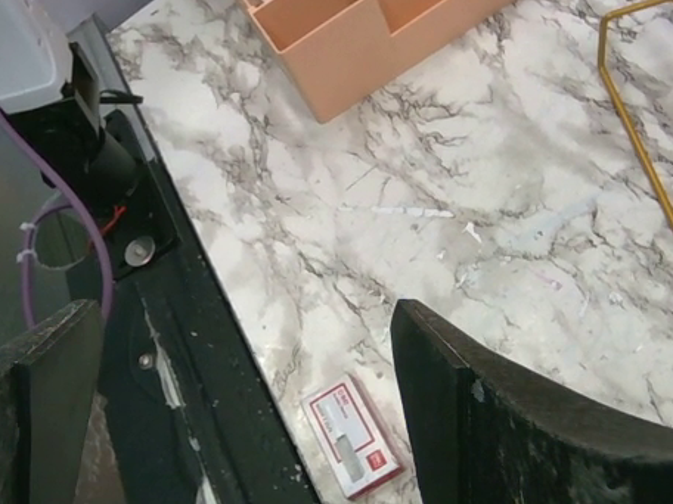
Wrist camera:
Query: From the image, estimate how long the red-and-white pack at <362, 459> really is. Answer in mm. Just the number.
Result: 66
Query: Determine the physical width of the red-and-white pack at <362, 459>. Answer in mm. Just the number.
Result: 36
